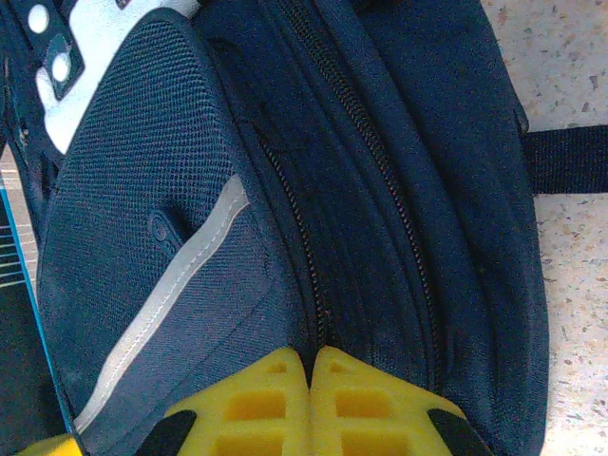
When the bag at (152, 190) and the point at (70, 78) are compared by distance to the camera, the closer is the bag at (152, 190).
